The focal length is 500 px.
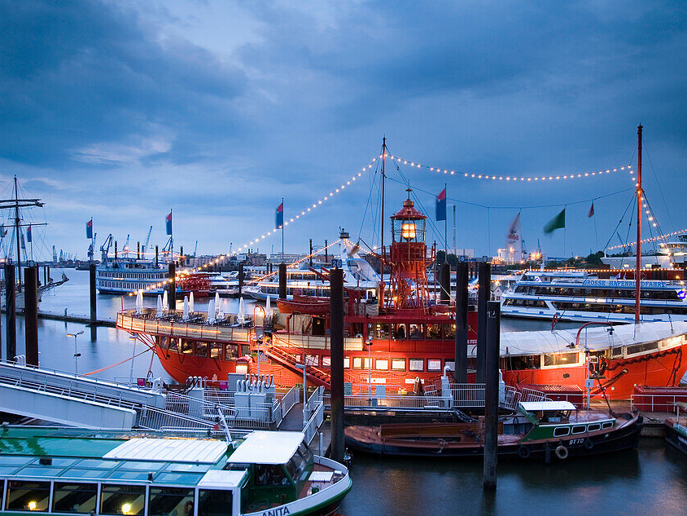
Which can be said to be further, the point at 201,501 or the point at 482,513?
the point at 482,513

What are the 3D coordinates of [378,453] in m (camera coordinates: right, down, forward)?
(1.42, 7.93, 19.83)

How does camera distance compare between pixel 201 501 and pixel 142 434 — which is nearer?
pixel 201 501

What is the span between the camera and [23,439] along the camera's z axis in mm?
15697

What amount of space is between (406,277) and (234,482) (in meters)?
19.1

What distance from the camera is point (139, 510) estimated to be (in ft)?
42.9

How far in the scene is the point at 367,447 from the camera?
1987 centimetres

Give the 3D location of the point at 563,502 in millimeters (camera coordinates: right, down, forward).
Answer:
(7658, 8499, 16682)

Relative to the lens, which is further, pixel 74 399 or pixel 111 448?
pixel 74 399

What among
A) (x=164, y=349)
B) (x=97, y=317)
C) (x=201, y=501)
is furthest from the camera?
(x=97, y=317)

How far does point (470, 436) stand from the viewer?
65.7 feet

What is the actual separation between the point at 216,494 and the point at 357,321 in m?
14.6

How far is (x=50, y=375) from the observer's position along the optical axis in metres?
20.4

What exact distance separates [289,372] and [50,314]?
5554cm

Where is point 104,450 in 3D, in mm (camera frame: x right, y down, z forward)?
(-6984, 5655, 14735)

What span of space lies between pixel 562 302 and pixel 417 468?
61937mm

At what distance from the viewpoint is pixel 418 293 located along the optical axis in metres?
30.3

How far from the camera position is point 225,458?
46.3ft

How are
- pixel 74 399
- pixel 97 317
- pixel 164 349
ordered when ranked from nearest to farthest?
pixel 74 399 → pixel 164 349 → pixel 97 317

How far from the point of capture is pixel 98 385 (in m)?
20.3

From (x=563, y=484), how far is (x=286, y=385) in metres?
14.6

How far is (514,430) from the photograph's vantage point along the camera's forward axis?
20.4 meters

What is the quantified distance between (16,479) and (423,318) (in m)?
18.6
